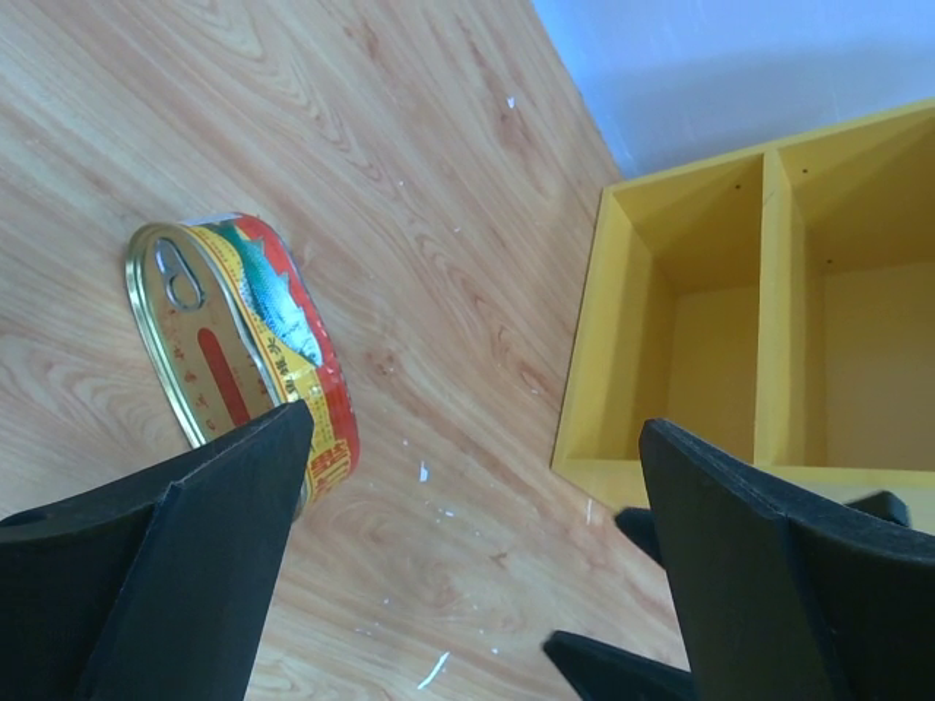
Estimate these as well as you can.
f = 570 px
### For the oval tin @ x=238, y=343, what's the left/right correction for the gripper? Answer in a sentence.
To be in line with the oval tin, the fingertips should slide 3.9 inches left.

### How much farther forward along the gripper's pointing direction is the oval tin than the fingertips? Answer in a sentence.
Depth-wise, along the approach, the oval tin lies in front of the fingers by 2.8 inches.

